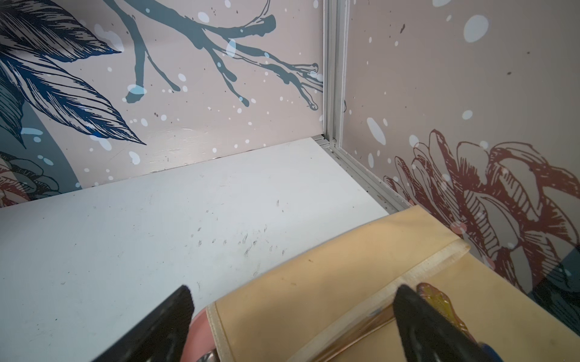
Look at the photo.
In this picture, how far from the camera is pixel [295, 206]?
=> Close to 31.4 centimeters.
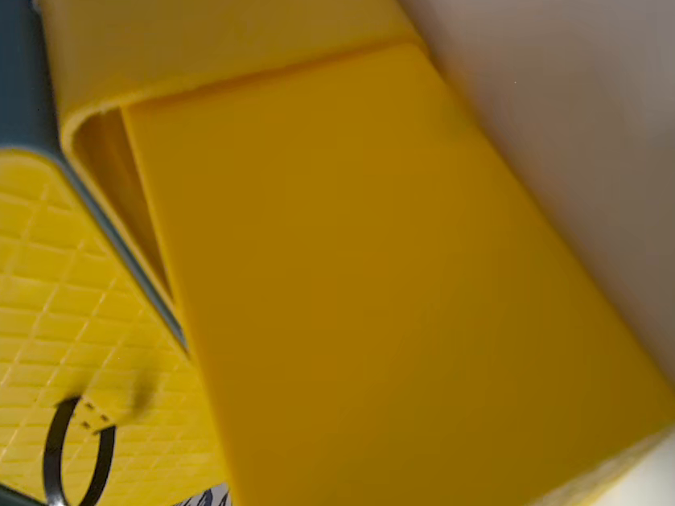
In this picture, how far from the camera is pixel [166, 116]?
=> Close to 10.2 centimeters.
